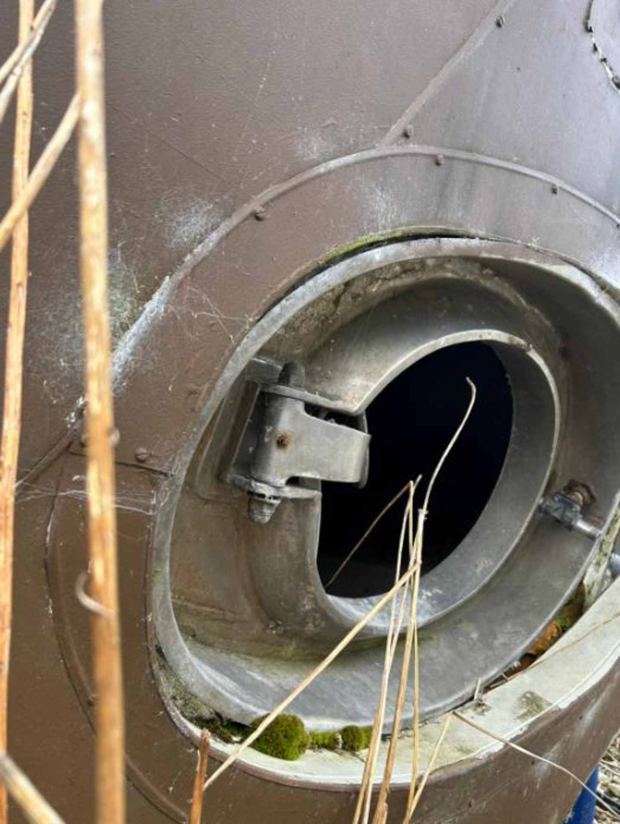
How much distance lies between the metal clamp near <294, 446> and the dry grass blade near <420, 542>, point to point? Tell me briefly.
Roughly 16 centimeters in a straight line.
Judge whether the dry grass blade near <420, 542> lies more than 200 centimeters away from the camera.
no
How much depth separates the spot at pixel <251, 4> from the spot at pixel <542, 201>? Tell me briefly.
Depth difference is 24 centimeters.
